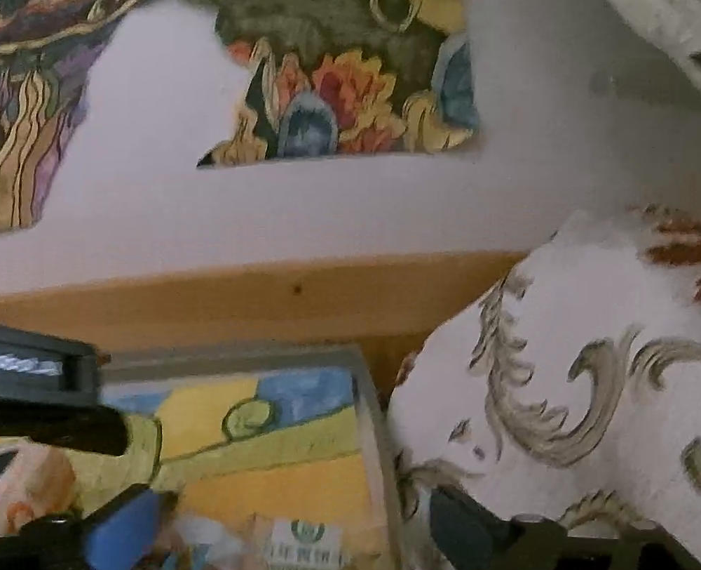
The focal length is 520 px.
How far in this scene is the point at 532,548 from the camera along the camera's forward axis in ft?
0.257

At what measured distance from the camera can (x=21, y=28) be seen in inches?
15.77

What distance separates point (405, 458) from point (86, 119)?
0.389 meters

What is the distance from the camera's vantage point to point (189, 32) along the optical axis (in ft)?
1.351

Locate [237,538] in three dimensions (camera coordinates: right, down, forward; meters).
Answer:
(-0.047, 0.107, 0.201)

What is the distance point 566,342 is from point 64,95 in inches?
17.61

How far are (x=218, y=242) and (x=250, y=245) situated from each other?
0.089 ft

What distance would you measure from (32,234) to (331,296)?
0.284m

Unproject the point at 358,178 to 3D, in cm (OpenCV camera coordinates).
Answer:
(0.8, -8.7, 42.7)

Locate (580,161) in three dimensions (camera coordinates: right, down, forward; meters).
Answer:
(0.207, -0.116, 0.434)

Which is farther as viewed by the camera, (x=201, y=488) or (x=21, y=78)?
(x=21, y=78)

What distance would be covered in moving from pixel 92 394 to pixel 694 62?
0.381m

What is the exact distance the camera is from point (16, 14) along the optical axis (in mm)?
400

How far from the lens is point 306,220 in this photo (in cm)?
42.6

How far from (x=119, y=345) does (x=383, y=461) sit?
8.90 inches

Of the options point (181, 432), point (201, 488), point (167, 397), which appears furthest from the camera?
point (167, 397)

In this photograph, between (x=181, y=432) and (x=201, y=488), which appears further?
(x=181, y=432)

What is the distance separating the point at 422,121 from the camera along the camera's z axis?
1.400 ft

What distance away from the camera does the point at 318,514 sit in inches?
9.12

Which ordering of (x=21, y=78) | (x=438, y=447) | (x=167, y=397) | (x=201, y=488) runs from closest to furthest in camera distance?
(x=438, y=447) → (x=201, y=488) → (x=167, y=397) → (x=21, y=78)

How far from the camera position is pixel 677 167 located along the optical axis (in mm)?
437

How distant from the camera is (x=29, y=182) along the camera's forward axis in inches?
16.19

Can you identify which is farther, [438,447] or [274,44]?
[274,44]
